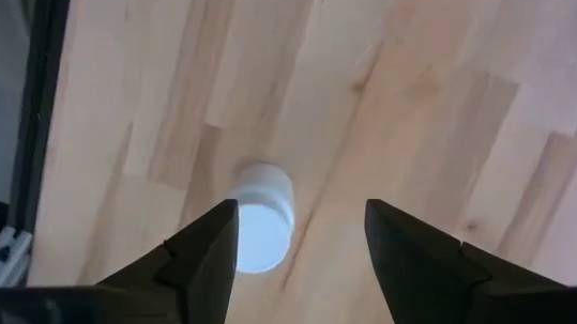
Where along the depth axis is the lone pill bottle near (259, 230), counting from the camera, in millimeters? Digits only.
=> 162
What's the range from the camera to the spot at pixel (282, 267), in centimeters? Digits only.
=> 24.6
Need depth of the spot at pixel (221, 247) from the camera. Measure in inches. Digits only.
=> 3.1
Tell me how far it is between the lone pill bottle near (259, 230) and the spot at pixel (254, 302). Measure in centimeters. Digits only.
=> 11.5
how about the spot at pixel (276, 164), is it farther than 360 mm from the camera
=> No.
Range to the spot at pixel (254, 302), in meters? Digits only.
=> 0.252
